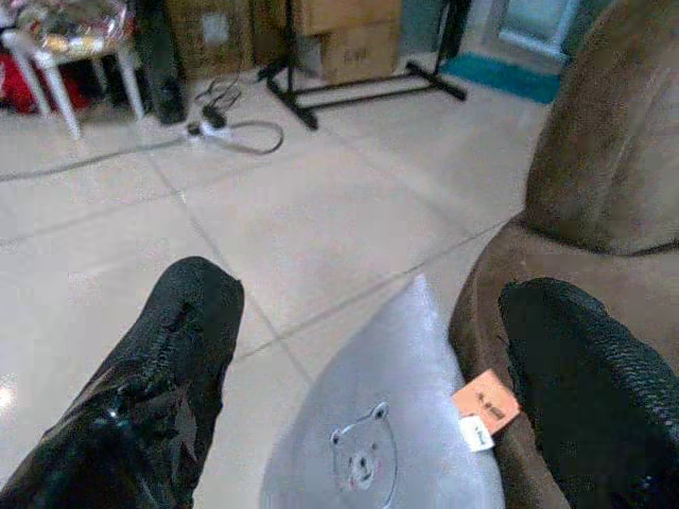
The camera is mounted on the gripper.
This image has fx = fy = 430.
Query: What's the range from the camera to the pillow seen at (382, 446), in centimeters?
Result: 35.1 cm
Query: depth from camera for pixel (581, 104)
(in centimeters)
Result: 41.1 cm
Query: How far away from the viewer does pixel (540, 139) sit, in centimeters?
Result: 46.1 cm
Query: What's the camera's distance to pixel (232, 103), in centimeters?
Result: 147.7 cm
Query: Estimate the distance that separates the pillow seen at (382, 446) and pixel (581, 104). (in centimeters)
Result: 36.6 cm
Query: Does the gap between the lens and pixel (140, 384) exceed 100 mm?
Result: nope
